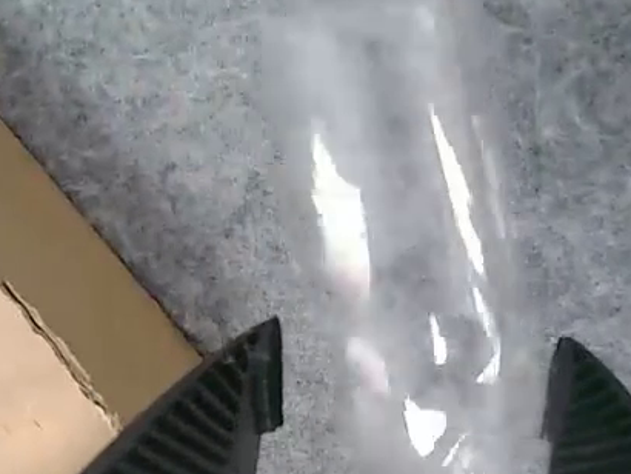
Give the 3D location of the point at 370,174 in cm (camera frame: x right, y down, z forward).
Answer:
(1.6, -1.8, 20.0)

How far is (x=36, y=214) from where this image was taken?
0.728 feet

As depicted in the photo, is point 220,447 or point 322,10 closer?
point 220,447

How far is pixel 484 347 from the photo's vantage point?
0.191 m

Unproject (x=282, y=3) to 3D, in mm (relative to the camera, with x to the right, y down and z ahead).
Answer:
(-10, -68, 206)

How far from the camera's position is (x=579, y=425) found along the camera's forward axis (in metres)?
0.102

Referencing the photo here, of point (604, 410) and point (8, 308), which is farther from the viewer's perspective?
point (8, 308)

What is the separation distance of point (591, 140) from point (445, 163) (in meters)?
0.039

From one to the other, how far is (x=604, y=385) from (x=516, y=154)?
89mm

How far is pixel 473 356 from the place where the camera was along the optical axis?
0.631ft

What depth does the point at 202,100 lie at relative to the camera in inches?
8.59

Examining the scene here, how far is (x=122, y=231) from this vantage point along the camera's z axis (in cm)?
23.3

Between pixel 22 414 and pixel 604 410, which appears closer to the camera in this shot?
pixel 604 410

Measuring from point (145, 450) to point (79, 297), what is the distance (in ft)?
0.380

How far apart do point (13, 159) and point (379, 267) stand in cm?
12.6

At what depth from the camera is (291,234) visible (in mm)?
211

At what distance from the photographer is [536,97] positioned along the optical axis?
18.2cm

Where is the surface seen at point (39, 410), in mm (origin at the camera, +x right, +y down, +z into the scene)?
(-95, 60, 250)

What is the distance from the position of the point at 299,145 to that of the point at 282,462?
3.84 inches

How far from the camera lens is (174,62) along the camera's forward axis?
0.723 feet

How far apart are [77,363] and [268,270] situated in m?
0.060
